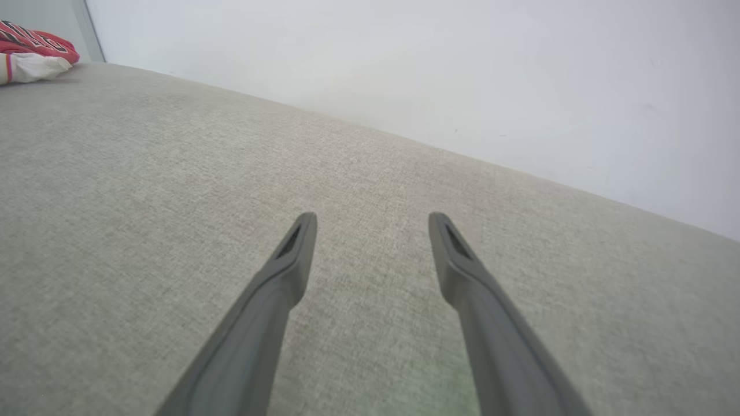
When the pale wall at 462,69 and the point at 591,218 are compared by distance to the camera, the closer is the point at 591,218.
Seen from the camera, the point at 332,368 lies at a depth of 4.0 inches.
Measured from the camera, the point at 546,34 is 14.3 inches away.
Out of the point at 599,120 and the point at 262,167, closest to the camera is the point at 262,167.
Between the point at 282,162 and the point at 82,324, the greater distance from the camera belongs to the point at 282,162.
